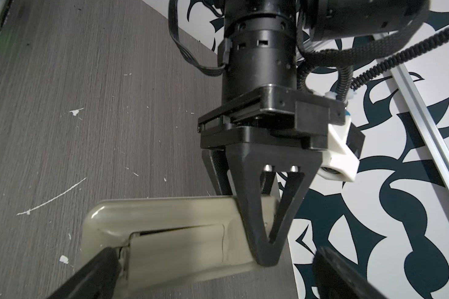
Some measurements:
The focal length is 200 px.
Robot self-check: advance 4.6 cm in gripper direction; still short of the remote control near (166, 213)?
No.
Lateral offset, tool tip to the cover near (179, 247) (cm)? Roughly is fine.
Left: 2 cm.
gripper axis vs the remote control near (166, 213): inside 1.3 cm?
No.
Project the fingertip-to-cover near (179, 247) vector onto the approach axis: how long is it (cm)? Roughly is fine.
2 cm.
